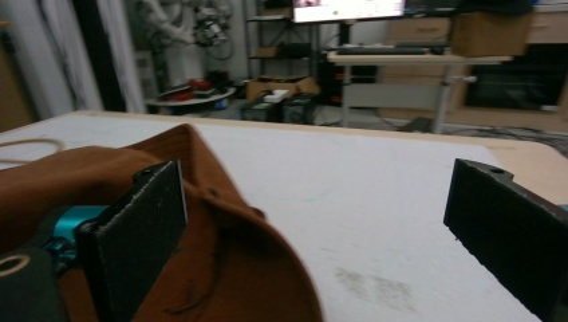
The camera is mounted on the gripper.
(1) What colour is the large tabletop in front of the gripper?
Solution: The tabletop is white.
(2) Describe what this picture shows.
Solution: Two black gripper fingers are held open over a table with a draped brown item on the left, and a blurry room with a desk, a lit screen and shelving lies behind.
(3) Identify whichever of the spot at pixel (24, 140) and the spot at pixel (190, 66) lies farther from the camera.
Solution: spot at pixel (190, 66)
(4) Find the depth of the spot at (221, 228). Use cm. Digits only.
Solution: 19.5
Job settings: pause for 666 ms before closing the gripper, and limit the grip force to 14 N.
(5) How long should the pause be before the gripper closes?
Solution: The pause should be 666 ms.
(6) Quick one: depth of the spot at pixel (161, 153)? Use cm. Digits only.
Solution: 28.0
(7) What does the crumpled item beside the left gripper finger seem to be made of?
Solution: Soft fabric
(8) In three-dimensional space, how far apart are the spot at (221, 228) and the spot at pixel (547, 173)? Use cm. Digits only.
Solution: 40.3
